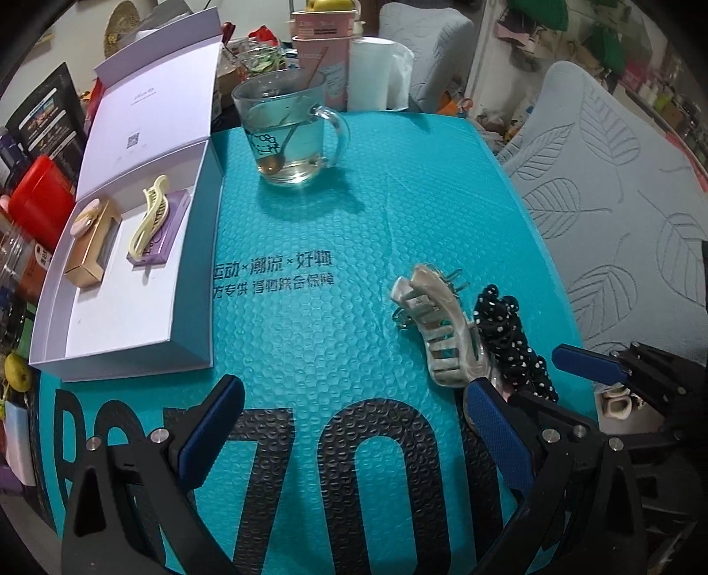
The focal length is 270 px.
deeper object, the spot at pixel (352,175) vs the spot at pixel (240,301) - The spot at pixel (352,175).
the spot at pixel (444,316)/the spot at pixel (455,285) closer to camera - The spot at pixel (444,316).
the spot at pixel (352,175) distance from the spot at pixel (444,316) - 193 mm.
